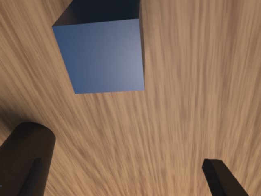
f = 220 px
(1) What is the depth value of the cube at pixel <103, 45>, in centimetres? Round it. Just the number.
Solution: 15
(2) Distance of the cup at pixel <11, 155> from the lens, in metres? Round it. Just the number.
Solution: 0.24
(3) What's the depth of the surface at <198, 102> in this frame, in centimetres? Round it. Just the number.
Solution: 25
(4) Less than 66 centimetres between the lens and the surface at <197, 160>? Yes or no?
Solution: Yes
